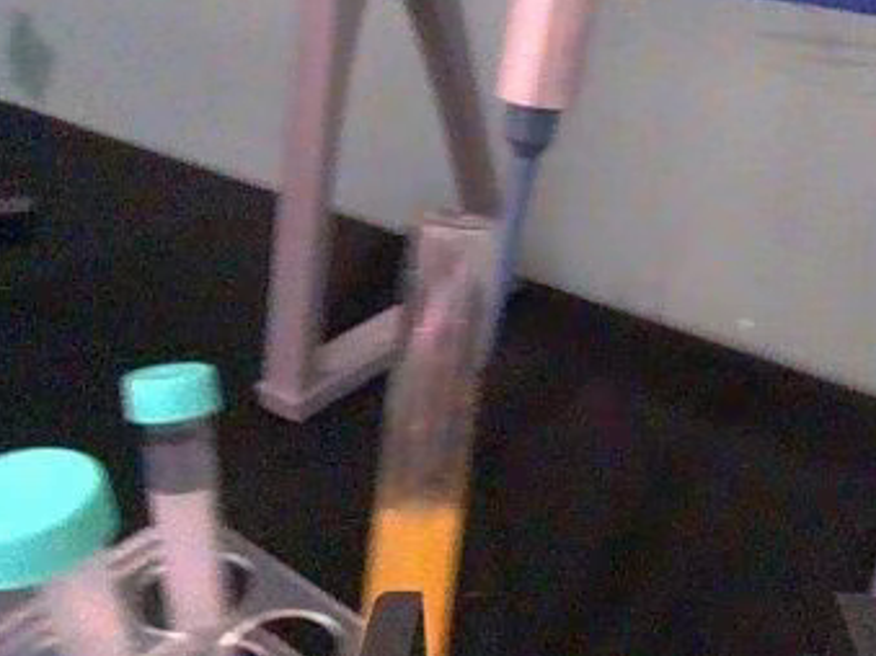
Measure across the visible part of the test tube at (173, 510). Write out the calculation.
True size ≈ 7.1 cm
Endpoints: (170, 365), (177, 629)
Size in pixels = √((177 − 170)² + (629 − 365)²) = 264 px
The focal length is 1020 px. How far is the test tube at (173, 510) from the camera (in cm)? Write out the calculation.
Distance = focal length × true size ÷ size in pixels = 1020 × 7.1 ÷ 264 = 27.4 cm
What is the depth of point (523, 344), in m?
0.518
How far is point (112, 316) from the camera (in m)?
0.529
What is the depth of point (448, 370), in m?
0.211
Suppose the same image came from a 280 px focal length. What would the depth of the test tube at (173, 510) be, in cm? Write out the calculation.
Distance = focal length × true size ÷ size in pixels = 280 × 7.1 ÷ 264 = 7.5 cm
